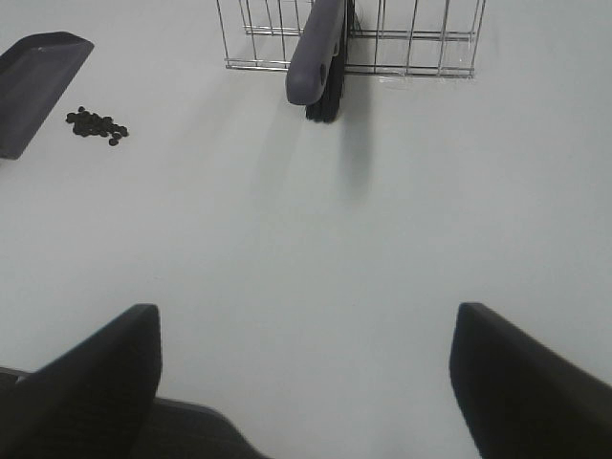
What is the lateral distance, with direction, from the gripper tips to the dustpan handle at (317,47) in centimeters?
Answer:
right 1.5 centimetres
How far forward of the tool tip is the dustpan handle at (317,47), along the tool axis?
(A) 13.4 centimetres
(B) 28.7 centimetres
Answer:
(B)
